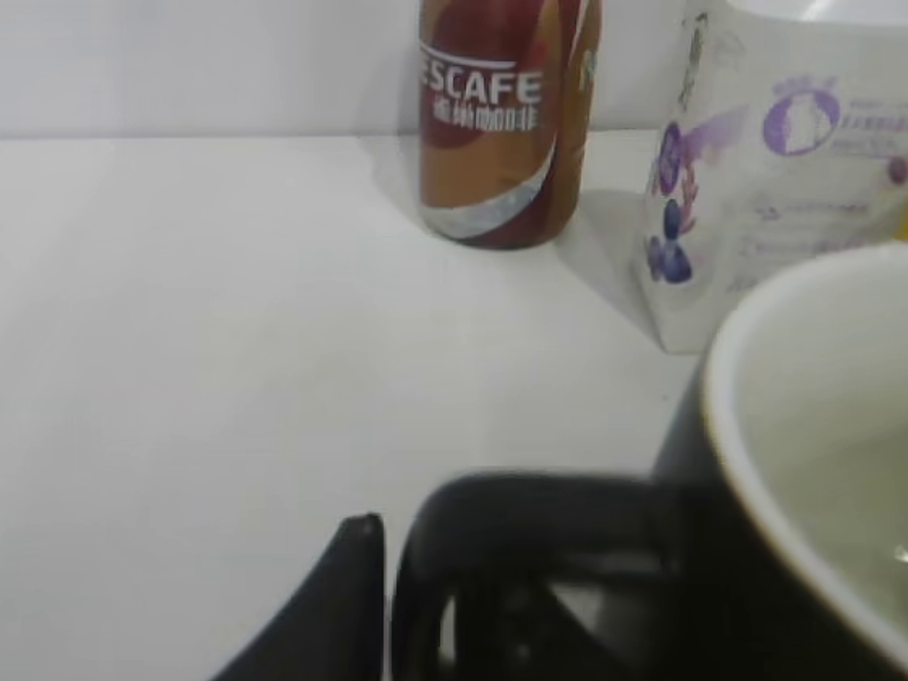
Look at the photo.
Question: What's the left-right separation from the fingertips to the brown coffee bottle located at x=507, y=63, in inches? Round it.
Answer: Right: 1 in.

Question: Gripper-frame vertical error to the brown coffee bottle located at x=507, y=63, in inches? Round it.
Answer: Up: 3 in.

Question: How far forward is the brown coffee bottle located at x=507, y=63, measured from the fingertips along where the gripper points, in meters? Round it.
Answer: 0.15 m.

